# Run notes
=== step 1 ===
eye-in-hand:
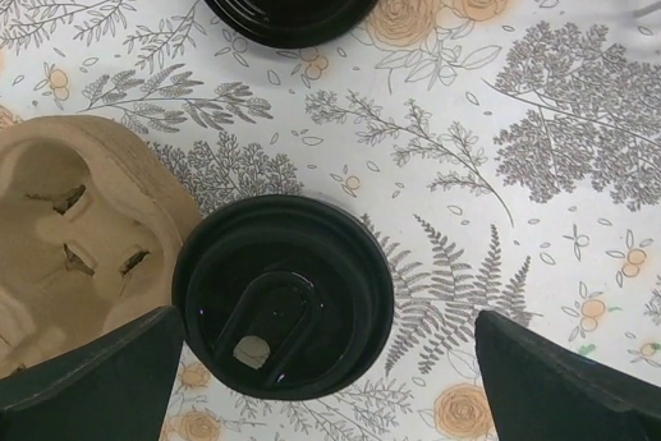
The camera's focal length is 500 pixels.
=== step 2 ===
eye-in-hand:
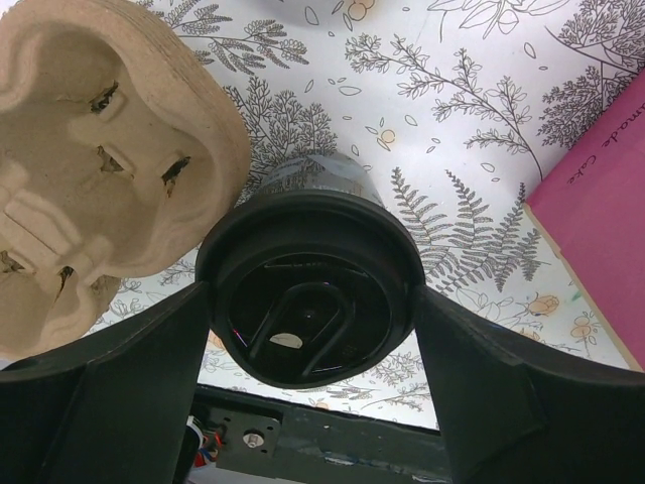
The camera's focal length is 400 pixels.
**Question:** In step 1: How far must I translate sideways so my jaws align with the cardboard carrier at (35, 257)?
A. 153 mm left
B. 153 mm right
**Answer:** A.

